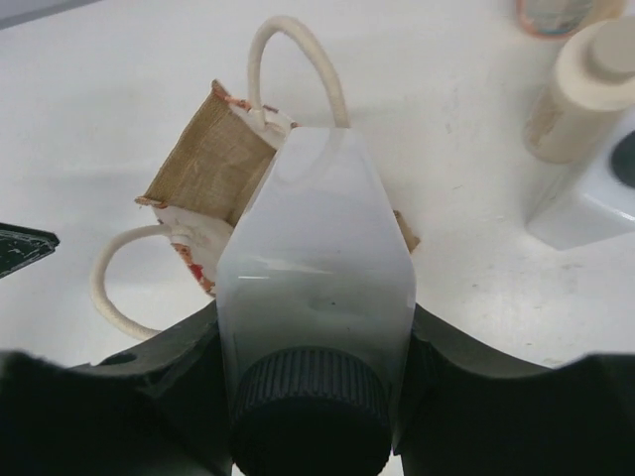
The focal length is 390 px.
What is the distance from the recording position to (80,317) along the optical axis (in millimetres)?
566

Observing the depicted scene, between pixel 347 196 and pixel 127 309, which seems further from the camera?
pixel 127 309

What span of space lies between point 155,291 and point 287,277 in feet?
1.640

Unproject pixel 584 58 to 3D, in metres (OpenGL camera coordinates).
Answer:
(0.190, 0.131, -0.274)

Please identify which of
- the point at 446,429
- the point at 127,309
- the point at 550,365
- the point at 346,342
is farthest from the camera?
the point at 127,309

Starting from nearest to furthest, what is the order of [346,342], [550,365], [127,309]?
[346,342] → [550,365] → [127,309]

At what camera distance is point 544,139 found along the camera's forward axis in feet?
1.157

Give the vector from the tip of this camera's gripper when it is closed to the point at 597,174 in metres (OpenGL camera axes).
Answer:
(0.173, 0.059, -0.086)

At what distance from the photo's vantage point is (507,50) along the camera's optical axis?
0.417 meters

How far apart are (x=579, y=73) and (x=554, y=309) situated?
0.712 ft

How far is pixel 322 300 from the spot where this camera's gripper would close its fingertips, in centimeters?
6.6

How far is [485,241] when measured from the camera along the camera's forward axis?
15.83 inches

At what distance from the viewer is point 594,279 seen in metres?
0.367

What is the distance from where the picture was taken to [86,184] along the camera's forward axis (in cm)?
59.4

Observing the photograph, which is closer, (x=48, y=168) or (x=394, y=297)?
(x=394, y=297)

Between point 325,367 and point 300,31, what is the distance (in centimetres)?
21.1

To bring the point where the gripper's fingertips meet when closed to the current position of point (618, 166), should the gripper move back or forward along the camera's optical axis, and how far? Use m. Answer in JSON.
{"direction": "forward", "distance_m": 0.074}

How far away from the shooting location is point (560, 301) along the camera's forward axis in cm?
37.4

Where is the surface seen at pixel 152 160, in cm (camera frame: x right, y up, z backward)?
(-24.2, 11.7, -55.7)

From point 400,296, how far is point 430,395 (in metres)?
0.021

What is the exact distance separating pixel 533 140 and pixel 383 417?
38.0 cm

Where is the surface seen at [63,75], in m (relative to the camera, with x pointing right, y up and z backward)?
(-0.430, 0.277, -0.642)

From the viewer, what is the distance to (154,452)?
0.204 ft

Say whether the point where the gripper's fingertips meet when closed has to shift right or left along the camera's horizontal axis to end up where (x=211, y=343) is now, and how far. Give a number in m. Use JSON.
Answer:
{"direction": "left", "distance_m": 0.023}

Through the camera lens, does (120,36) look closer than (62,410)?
No

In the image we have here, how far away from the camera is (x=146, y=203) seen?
0.357 metres

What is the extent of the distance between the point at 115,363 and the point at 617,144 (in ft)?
0.904
